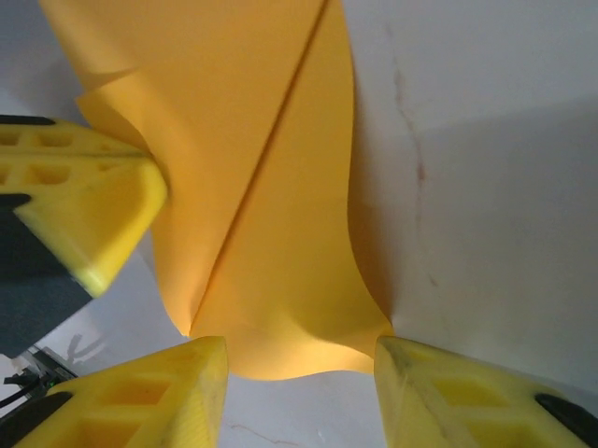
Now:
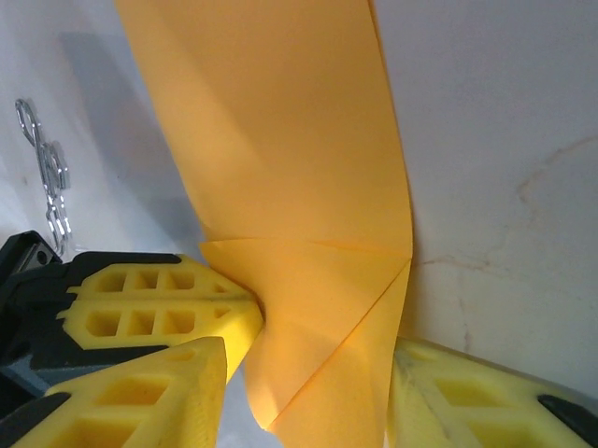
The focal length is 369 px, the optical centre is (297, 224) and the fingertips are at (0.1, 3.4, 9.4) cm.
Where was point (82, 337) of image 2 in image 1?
out of view
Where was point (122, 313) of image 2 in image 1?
out of view
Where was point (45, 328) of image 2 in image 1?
out of view
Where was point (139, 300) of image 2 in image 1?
out of view
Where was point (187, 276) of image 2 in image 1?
[63, 136]
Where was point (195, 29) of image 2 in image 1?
out of view
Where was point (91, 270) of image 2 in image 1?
out of view
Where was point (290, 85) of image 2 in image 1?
out of view
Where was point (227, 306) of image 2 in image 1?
[115, 162]
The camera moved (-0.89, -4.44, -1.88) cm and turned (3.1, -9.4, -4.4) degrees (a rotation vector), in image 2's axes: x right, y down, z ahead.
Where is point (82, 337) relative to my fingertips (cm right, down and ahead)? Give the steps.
Match in image 1: out of view, so can't triangulate
Depth by eye: about 11.3 cm
Right of the camera = (x - centre x) * depth / focal length = (82 - 297) * 11.3 / 369 = -6.6 cm
Down from the camera = (y - centre y) * depth / focal length = (337 - 224) * 11.3 / 369 = 3.5 cm
Offset = (right, down, depth) - fingertips = (-6.6, 3.5, 11.3) - (0.1, 3.4, 9.4) = (-6.7, 0.1, 1.9) cm
Between the fingers? no
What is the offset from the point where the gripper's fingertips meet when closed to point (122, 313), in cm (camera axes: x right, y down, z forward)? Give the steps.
Match in image 1: out of view, so can't triangulate
Depth by eye: about 12.3 cm
Right of the camera = (x - centre x) * depth / focal length = (122 - 297) * 12.3 / 369 = -5.8 cm
Down from the camera = (y - centre y) * depth / focal length = (313 - 224) * 12.3 / 369 = 3.0 cm
Offset = (right, down, depth) - fingertips = (-5.8, 3.0, 12.3) - (0.1, 3.4, 9.4) = (-5.9, -0.4, 2.9) cm
Between the fingers? no
